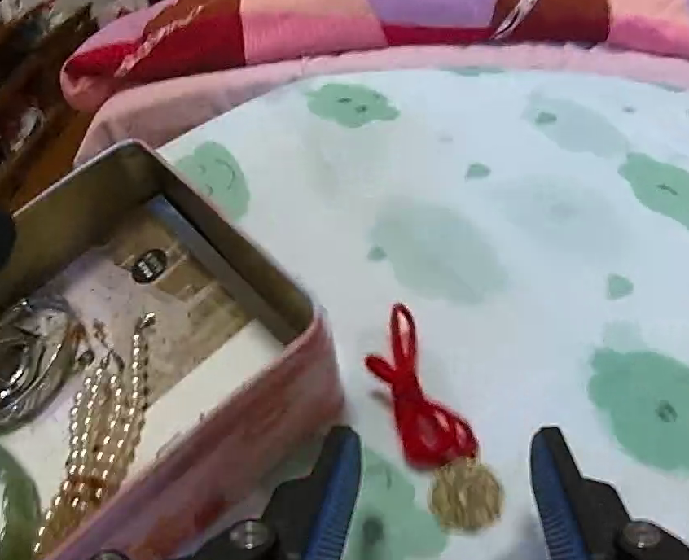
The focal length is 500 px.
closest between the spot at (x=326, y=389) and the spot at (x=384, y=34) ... The spot at (x=326, y=389)
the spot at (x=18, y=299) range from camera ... 20.9cm
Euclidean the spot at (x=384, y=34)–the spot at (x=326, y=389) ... 64.3cm
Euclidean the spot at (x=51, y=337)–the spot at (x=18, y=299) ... 3.5cm
